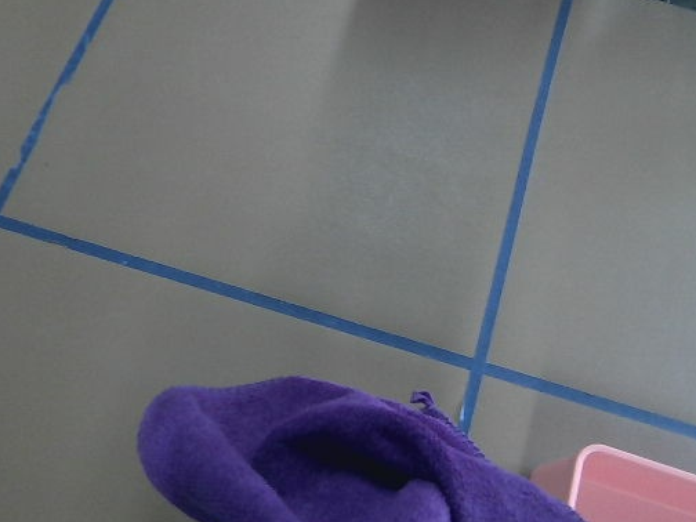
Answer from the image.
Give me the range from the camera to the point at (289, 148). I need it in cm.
54.8 cm.

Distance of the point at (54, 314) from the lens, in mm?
489 mm.

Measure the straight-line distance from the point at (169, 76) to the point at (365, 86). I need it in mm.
172 mm.

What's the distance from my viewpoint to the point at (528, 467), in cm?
47.9 cm.

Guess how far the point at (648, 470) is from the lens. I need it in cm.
39.4 cm.

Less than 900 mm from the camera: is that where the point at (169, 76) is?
Yes.

